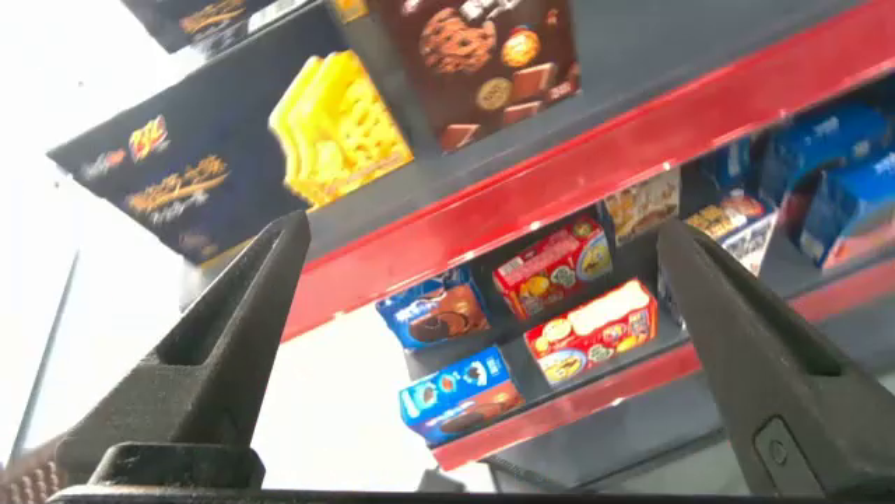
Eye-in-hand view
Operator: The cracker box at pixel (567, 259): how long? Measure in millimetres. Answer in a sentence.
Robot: It's 143 millimetres long.
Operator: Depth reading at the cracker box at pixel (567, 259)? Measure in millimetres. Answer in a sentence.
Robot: The camera is 575 millimetres from the cracker box at pixel (567, 259).
